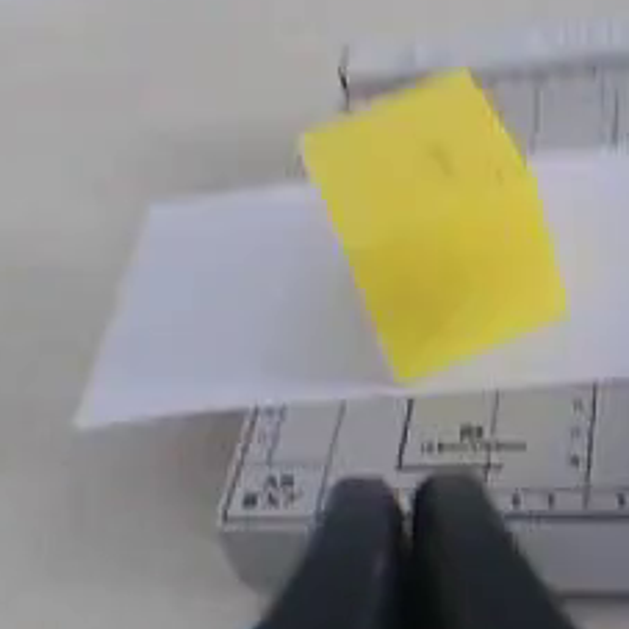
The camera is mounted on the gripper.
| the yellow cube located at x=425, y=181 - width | 5.7 cm. |
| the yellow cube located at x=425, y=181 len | 8.4 cm. |
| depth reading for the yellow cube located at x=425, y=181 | 40.0 cm. |
